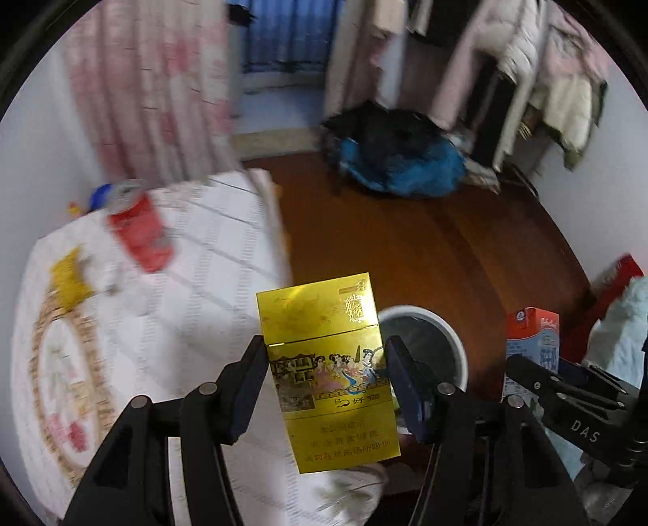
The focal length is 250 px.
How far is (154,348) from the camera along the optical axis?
0.709 feet

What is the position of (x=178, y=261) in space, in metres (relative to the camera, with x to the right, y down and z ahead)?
(-0.185, -0.015, 0.273)

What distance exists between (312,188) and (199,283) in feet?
2.68

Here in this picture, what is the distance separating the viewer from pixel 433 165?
88.4cm

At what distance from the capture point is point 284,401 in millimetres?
108

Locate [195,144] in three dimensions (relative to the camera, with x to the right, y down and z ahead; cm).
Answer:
(-49.9, -49.6, 75.7)

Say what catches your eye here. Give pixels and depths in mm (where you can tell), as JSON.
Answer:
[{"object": "table", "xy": [182, 323], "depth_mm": 236}, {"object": "yellow pack", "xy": [324, 363], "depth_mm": 110}, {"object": "bin", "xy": [439, 323], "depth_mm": 465}, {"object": "red can", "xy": [140, 232], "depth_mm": 219}, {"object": "yellow wrapper", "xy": [70, 278]}]

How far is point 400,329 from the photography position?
1.753ft

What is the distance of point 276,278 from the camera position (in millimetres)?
282

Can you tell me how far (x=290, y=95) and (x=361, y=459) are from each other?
7.108 ft

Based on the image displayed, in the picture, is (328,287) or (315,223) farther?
(315,223)

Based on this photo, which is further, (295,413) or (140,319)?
(140,319)

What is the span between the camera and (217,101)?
65.9 centimetres

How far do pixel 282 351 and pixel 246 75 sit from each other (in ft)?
8.19

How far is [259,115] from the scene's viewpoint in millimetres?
1352

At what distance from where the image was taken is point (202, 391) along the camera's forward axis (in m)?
0.07

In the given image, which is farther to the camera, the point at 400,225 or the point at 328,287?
the point at 400,225

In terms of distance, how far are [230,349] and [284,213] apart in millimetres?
738
